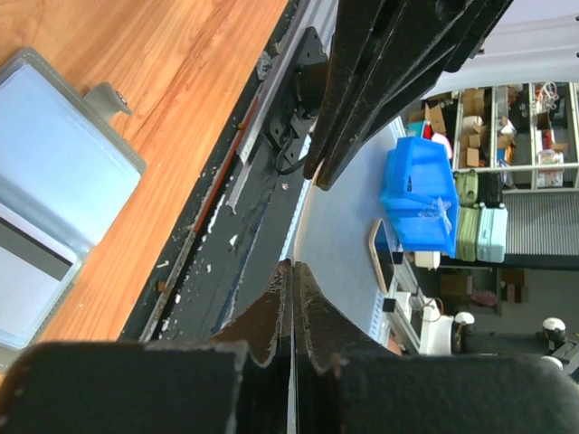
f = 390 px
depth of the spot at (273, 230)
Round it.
The spot at (273, 230) sits about 18in away.
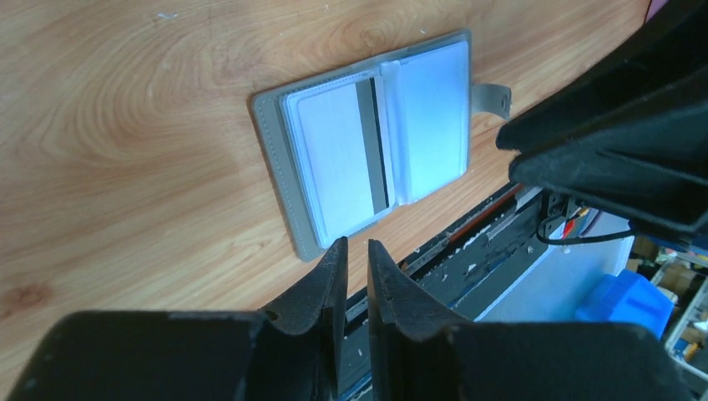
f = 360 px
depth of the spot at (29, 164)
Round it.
The spot at (29, 164) sits about 5in away.
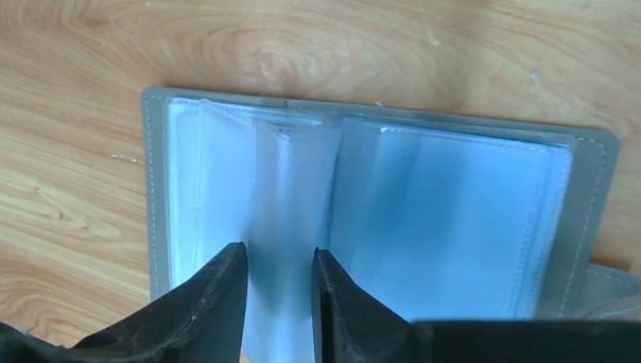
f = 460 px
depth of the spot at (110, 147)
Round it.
The spot at (110, 147) sits about 8in away.
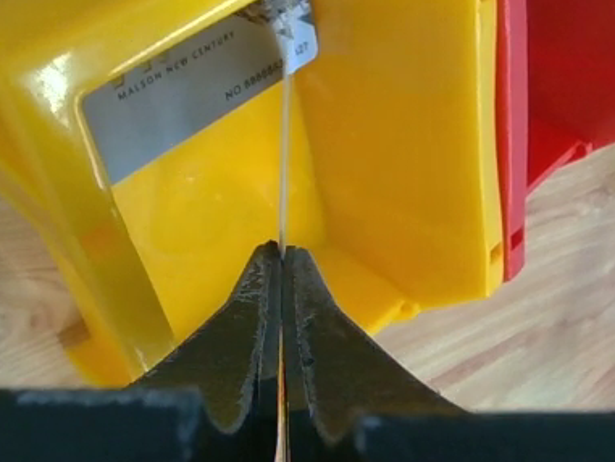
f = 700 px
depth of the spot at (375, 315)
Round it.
The spot at (375, 315) sits about 10in away.
